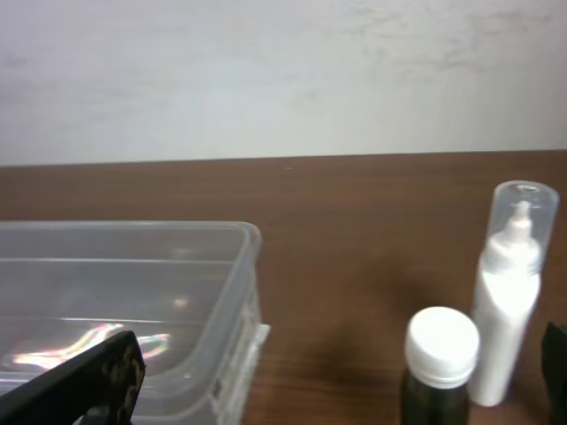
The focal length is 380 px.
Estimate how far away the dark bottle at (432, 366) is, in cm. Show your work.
Physical size ≈ 2.6 cm
Edge pixels: (407, 364), (471, 371)
Size in pixels = √((471 - 407)² + (371 - 364)²) = 64 px
Depth = focal length · physical size / size in pixels = 380 · 2.6 / 64 = 15.4 cm
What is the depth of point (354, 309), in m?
0.33
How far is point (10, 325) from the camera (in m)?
0.34
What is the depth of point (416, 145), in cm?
59.9
